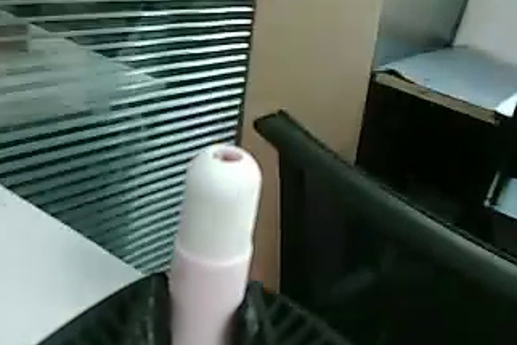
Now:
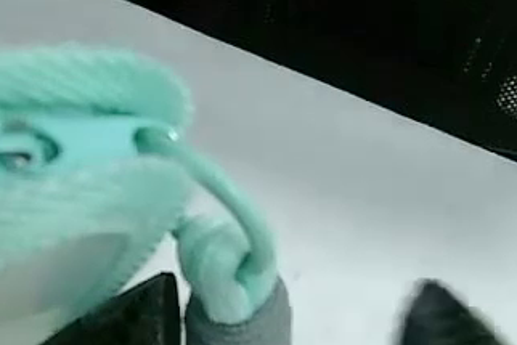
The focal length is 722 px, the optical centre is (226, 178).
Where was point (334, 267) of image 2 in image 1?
out of view
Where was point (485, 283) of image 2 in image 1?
out of view
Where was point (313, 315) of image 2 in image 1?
out of view
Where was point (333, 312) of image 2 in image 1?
out of view
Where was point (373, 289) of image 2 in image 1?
out of view
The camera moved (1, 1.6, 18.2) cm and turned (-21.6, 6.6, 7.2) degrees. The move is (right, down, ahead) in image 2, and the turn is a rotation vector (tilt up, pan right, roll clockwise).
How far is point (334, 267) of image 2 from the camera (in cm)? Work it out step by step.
In image 1: out of view, so can't triangulate
Depth: about 32.7 cm
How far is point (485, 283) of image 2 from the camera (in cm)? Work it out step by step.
In image 1: out of view, so can't triangulate
Depth: about 33.6 cm
